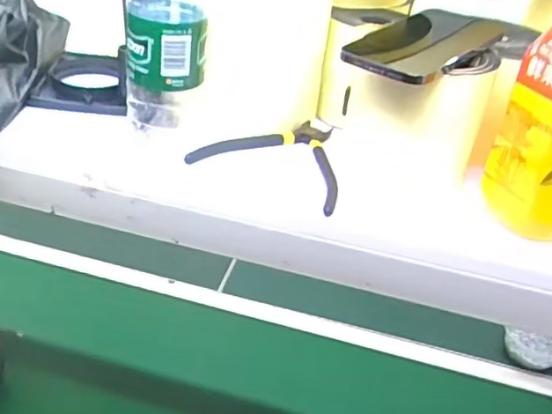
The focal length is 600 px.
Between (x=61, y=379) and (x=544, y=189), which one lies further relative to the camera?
(x=61, y=379)

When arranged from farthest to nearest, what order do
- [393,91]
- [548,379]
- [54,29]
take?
[548,379]
[54,29]
[393,91]

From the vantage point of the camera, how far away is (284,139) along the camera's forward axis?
1.806 feet

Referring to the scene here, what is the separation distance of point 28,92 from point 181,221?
0.20 metres

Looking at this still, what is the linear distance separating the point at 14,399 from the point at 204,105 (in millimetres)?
772

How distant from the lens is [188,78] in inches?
18.56

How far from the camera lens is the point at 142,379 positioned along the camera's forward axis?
1.12m

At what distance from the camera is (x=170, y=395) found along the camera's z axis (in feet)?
3.70

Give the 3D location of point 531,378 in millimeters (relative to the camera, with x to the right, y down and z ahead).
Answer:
(437, 294, 1062)

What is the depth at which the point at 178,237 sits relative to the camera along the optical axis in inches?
19.57

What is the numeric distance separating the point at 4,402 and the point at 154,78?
0.83m

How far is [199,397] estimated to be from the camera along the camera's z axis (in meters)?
1.13

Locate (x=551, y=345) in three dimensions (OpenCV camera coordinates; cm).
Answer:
(45.4, 22.9, 102.4)

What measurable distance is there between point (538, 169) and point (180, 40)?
0.899 feet

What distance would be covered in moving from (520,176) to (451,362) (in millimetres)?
760

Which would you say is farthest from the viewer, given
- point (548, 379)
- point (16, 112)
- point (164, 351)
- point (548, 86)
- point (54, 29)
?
point (164, 351)

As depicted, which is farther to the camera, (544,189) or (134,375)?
(134,375)

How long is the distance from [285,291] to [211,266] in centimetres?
14.9

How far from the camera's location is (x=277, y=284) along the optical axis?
3.768 ft

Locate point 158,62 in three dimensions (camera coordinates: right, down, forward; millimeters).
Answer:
(-90, -110, 454)

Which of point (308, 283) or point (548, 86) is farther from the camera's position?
point (308, 283)

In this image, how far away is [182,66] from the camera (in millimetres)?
462

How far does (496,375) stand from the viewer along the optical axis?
1099 millimetres
